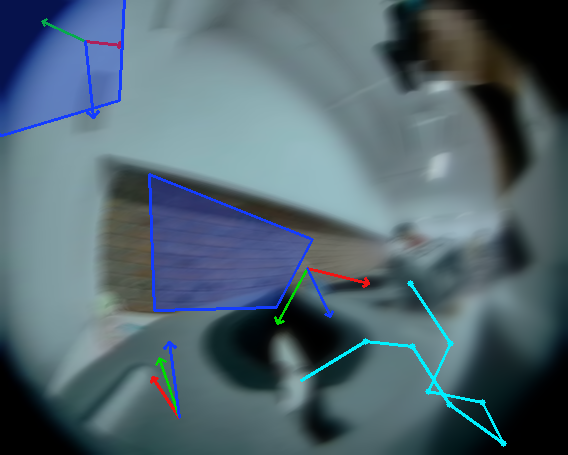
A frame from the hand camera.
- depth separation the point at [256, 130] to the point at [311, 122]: 41.6 cm.
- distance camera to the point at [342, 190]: 139.3 cm.
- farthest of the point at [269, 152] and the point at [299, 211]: The point at [299, 211].
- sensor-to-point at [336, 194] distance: 128.9 cm.
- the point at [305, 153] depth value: 101.4 cm.
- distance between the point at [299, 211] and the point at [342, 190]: 64.5 cm.
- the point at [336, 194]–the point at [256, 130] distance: 93.9 cm.
